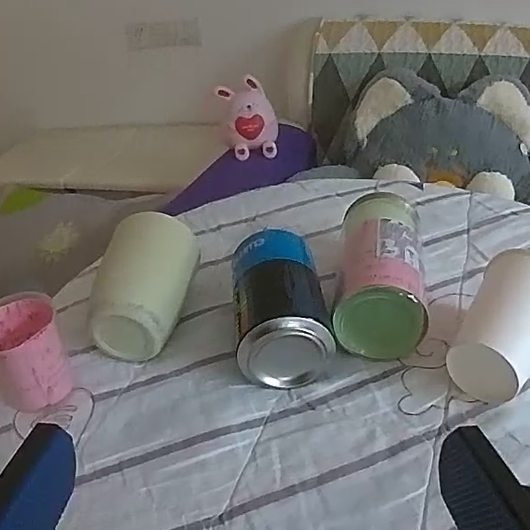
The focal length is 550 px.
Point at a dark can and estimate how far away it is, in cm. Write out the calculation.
Position in the image: (276, 308)
Edges: (234, 317), (324, 299)
Apparent size = √((324 - 234)² + (317 - 299)²) = 92 px
Real size ≈ 6.1 cm
Depth = focal length × real size / apparent size = 550 × 6.1 / 92 = 36.5 cm
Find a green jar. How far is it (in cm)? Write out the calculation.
Position in the image: (381, 280)
Edges: (339, 276), (423, 276)
Apparent size = 423 - 339 = 84 px
Real size ≈ 5.9 cm
Depth = focal length × real size / apparent size = 550 × 5.9 / 84 = 38.6 cm
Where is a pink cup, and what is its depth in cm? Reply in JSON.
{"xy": [25, 352], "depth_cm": 33.5}
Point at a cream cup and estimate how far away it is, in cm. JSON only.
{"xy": [145, 299], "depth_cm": 38.6}
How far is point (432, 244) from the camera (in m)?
0.491
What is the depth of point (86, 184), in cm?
139.5
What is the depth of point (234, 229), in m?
0.557
